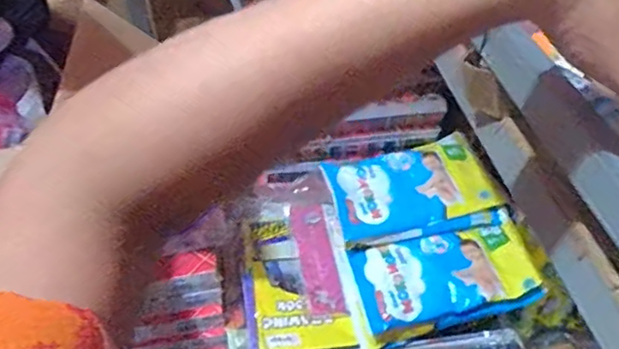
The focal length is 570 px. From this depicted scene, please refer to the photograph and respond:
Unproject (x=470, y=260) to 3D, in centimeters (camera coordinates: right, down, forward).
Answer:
(19.6, 10.4, 68.5)

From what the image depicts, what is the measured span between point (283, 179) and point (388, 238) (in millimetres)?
175

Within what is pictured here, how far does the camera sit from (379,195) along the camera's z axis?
736 millimetres

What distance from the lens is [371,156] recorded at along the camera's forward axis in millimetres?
802

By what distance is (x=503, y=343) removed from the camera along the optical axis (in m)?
0.69

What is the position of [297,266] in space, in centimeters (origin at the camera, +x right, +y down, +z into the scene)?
(-1.5, 12.1, 74.9)

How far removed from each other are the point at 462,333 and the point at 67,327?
55.9cm

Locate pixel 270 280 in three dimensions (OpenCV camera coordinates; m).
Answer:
(-0.049, 0.136, 0.729)

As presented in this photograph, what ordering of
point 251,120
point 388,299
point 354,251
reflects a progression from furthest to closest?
point 354,251 > point 388,299 > point 251,120

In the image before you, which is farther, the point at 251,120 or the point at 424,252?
the point at 424,252

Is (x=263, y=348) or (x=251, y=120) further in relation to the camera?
(x=263, y=348)

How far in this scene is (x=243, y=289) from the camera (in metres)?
0.72

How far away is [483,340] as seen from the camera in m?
0.68

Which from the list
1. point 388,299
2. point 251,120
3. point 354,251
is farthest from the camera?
point 354,251

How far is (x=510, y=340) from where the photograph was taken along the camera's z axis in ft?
2.29

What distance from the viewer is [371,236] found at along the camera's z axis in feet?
2.34

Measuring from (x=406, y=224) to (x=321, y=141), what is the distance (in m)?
0.17

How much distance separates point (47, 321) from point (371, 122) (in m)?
0.61

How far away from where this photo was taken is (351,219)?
0.71 meters

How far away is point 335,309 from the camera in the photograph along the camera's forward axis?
2.325ft

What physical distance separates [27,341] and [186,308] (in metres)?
0.48

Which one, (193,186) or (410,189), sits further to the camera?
(410,189)

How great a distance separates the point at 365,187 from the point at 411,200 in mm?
62
